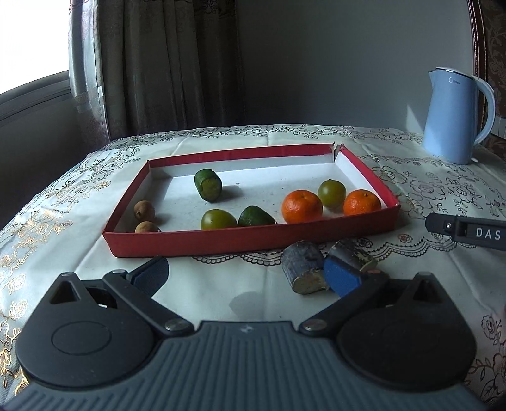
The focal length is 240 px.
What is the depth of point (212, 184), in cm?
28.6
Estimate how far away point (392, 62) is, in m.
0.814
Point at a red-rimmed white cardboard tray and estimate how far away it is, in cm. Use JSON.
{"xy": [255, 176], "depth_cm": 34.9}
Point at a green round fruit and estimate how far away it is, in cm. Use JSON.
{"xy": [217, 218], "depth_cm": 21.6}
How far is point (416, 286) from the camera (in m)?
0.070
